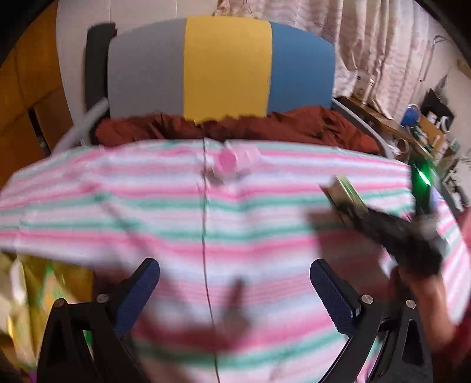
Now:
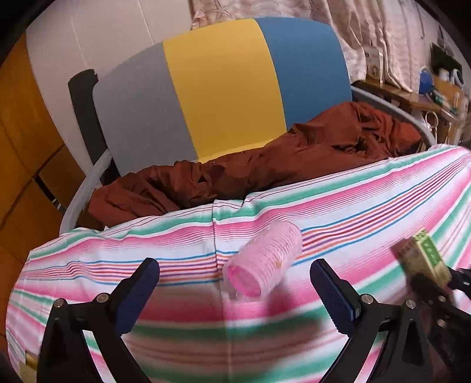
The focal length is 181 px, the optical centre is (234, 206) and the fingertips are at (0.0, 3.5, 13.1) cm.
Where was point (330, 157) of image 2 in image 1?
[293, 134]
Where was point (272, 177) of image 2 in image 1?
[247, 133]
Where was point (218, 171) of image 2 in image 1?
[211, 122]
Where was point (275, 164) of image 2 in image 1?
[252, 126]
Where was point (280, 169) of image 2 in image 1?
[255, 130]
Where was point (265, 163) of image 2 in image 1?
[246, 124]
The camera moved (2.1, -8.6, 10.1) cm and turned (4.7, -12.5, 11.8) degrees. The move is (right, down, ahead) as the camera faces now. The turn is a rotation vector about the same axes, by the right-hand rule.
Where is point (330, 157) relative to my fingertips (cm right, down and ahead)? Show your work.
Same point in image 1: (293, 134)
Lens distortion: too large to triangulate
Estimated depth: about 23.3 cm
Right of the camera: about 14.2 cm
Down from the camera: about -7.2 cm
From the fingertips = (right, down, depth) - fingertips = (14.2, -7.2, 23.3) - (0.0, 3.5, 13.1) = (14.2, -10.7, 10.2) cm
If I closed now, would that point be between the fingertips? no
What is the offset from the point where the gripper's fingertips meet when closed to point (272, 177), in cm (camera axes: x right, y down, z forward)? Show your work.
Same point in image 1: (247, 133)
Lens distortion: too large to triangulate
Estimated depth: about 22.7 cm
Right of the camera = (x - centre x) * depth / focal length = (272 - 234) * 22.7 / 181 = 4.8 cm
Down from the camera = (y - centre y) * depth / focal length = (177 - 206) * 22.7 / 181 = -3.6 cm
From the fingertips = (right, down, depth) - fingertips = (4.8, -3.6, 22.7) - (0.0, 3.5, 13.1) = (4.8, -7.1, 9.6) cm
If I closed now, would that point be between the fingertips? no
